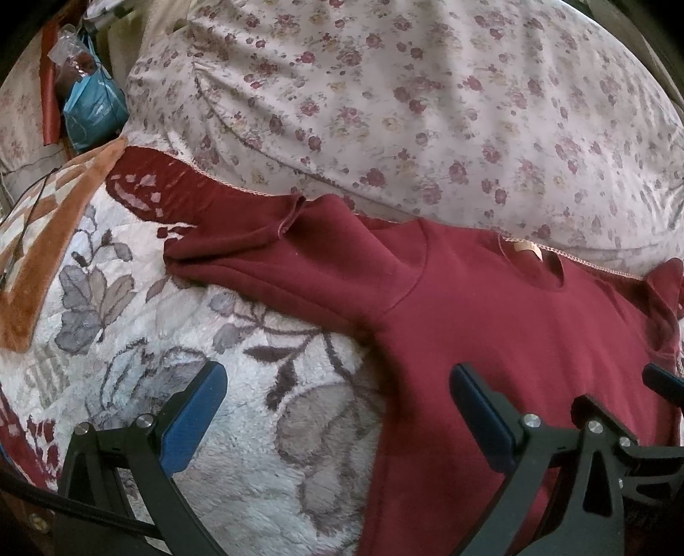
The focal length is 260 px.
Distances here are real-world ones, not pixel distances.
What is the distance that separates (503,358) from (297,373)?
140 millimetres

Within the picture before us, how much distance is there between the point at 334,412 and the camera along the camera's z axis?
0.140 meters

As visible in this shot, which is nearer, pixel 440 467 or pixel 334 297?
pixel 440 467

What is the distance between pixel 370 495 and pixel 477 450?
6.0 cm

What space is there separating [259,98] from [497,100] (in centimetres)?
35.2

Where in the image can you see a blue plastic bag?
(91, 109)

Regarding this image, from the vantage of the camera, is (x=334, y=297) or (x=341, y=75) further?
(x=341, y=75)

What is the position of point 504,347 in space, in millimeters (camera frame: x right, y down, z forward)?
(119, 43, 157)

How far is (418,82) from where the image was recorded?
0.270 meters

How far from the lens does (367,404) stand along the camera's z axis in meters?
0.143

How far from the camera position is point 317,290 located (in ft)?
0.606

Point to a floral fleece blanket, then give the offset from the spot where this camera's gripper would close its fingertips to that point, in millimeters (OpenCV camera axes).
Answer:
(128, 324), offset (-201, 2, 59)

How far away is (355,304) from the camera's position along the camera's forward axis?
17.4 cm

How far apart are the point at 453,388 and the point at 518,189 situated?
0.320 metres

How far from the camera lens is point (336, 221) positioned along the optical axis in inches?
8.74

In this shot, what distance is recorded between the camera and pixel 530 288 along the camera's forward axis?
21.9cm

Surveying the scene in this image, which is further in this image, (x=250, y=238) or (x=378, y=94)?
(x=378, y=94)

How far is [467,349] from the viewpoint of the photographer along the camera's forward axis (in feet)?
0.500

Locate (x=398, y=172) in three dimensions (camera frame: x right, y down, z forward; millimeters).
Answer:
(78, -149, 313)
